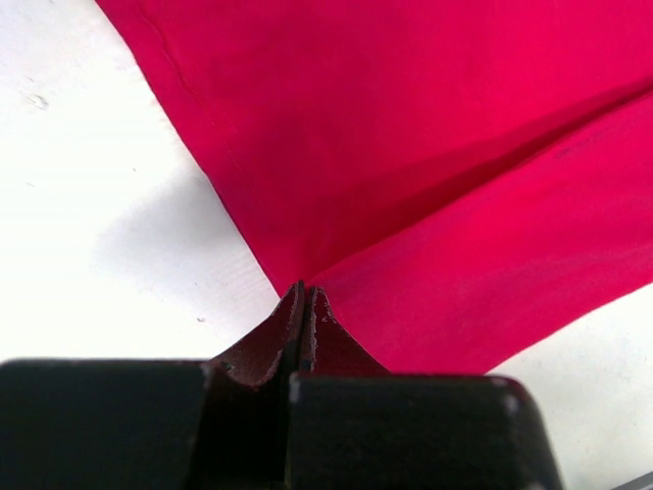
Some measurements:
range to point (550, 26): 16.7 centimeters.
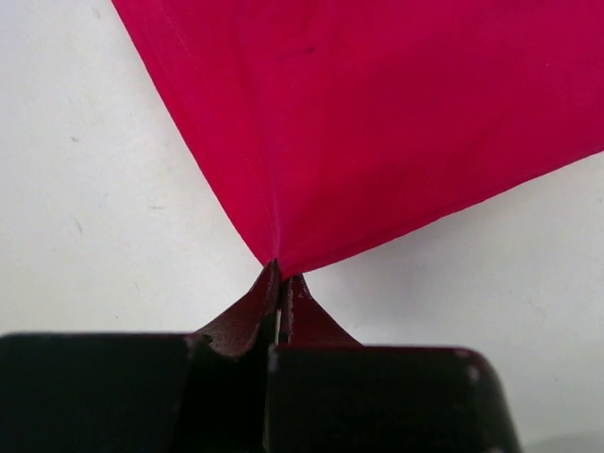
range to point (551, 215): 18.3 centimeters.
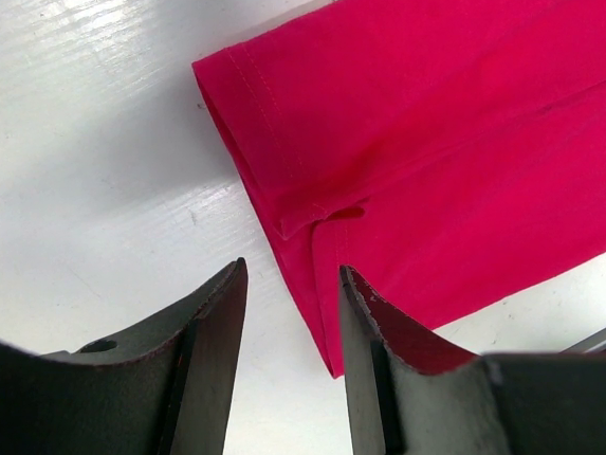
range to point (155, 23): 15.8 centimeters.
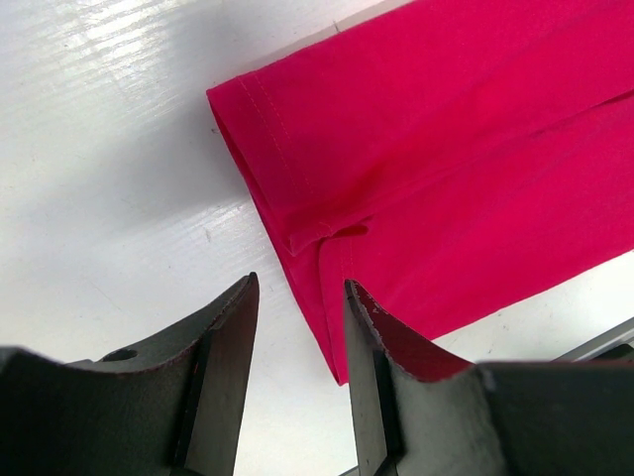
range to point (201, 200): 18.9 centimeters.
